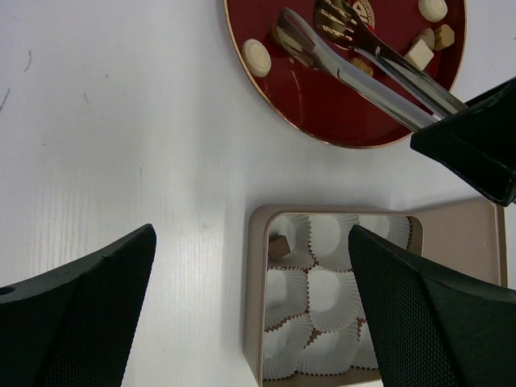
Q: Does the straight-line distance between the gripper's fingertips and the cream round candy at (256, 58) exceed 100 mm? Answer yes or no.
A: Yes.
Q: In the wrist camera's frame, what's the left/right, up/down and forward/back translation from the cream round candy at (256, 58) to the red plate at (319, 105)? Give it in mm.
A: Right 70 mm, then down 37 mm, then forward 36 mm.
